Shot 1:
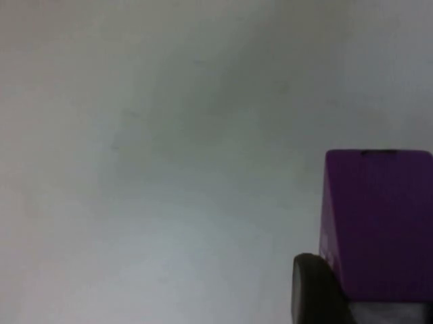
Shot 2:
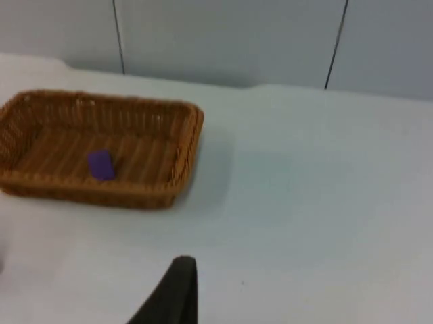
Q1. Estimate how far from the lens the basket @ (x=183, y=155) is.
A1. Depth: 54.0 centimetres.

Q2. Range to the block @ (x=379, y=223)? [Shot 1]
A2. The camera is 10.6 centimetres from the block @ (x=379, y=223).

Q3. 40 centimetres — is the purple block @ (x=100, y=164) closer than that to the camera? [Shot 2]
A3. nope

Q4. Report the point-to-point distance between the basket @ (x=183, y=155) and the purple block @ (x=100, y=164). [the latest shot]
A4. ~11.8 centimetres

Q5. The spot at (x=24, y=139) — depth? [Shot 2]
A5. Roughly 62.5 centimetres from the viewpoint.

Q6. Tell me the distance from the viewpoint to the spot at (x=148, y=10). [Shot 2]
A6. Somewhere near 74.0 centimetres.

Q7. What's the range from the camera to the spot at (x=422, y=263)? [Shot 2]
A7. Approximately 48.8 centimetres.

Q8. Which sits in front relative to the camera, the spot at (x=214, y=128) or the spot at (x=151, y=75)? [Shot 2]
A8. That would be the spot at (x=214, y=128).

